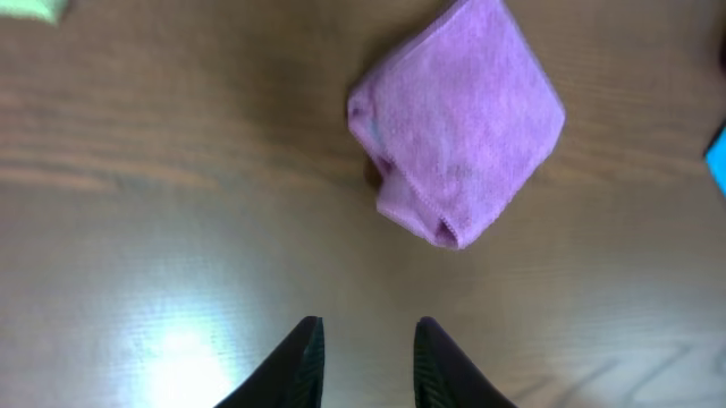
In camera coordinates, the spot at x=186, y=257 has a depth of 23.8 centimetres.
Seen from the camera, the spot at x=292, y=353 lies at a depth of 7.2 centimetres.
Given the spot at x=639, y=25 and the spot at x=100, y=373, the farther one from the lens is the spot at x=639, y=25.
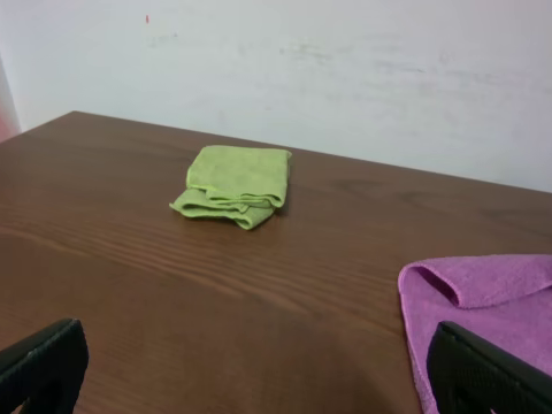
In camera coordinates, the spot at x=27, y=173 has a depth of 48.6 centimetres.
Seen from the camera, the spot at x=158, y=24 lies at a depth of 61.8 centimetres.
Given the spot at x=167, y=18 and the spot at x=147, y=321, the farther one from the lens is the spot at x=167, y=18.
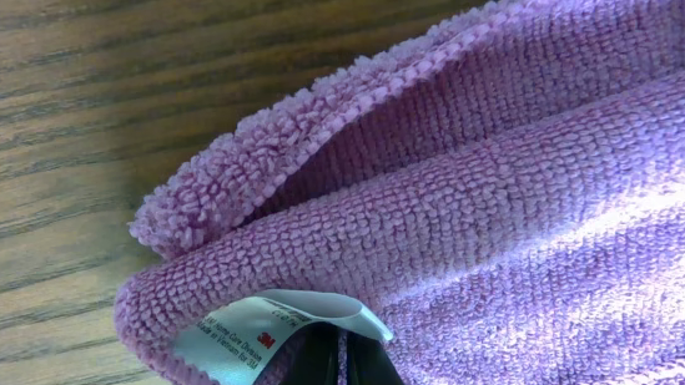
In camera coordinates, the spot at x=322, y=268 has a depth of 6.7 centimetres.
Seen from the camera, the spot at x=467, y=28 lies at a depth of 7.1 centimetres.
